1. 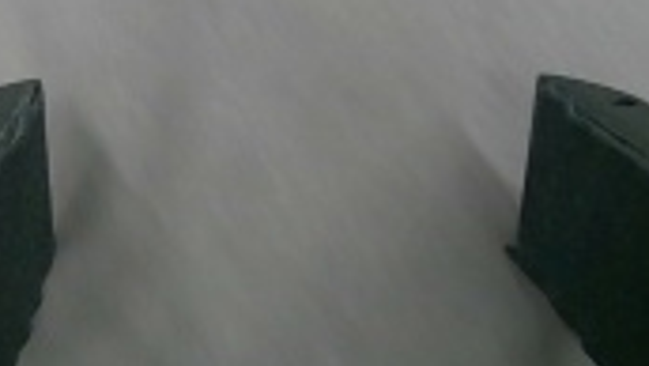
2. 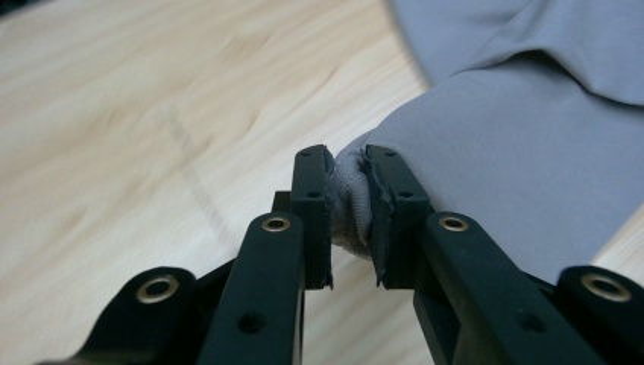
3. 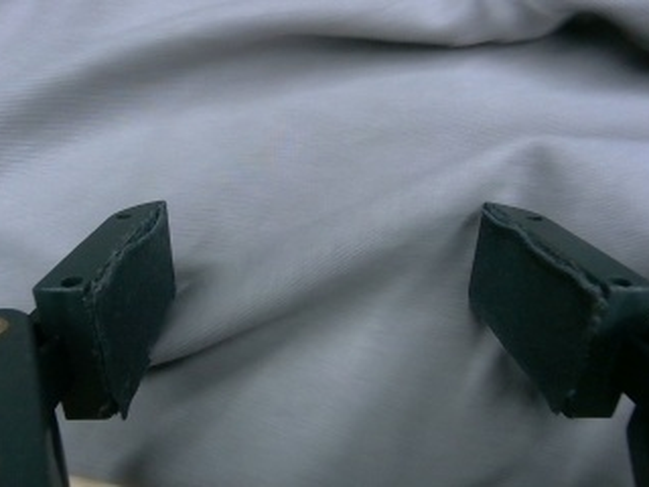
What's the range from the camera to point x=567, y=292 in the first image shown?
From where the picture was taken, point x=567, y=292 in the first image shown is about 10.6 centimeters away.

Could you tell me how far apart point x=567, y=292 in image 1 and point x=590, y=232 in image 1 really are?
Measured in 3D, the distance from point x=567, y=292 in image 1 to point x=590, y=232 in image 1 is 1.1 centimeters.

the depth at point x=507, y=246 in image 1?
Measured from the camera, point x=507, y=246 in image 1 is 15.6 centimeters away.

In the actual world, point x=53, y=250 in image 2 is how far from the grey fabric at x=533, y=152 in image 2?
The 3D distance between point x=53, y=250 in image 2 and the grey fabric at x=533, y=152 in image 2 comes to 27.7 centimeters.

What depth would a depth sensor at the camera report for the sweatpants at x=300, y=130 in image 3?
Relative to the camera, the sweatpants at x=300, y=130 in image 3 sits at a depth of 12.8 centimeters.

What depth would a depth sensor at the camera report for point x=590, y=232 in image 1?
From where the picture was taken, point x=590, y=232 in image 1 is about 9.9 centimeters away.

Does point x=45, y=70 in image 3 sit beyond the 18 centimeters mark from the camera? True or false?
False

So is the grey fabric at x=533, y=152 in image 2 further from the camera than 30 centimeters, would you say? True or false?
False

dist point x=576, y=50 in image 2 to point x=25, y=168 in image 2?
In the real scene, point x=576, y=50 in image 2 and point x=25, y=168 in image 2 are separated by 36.4 centimeters, point to point.

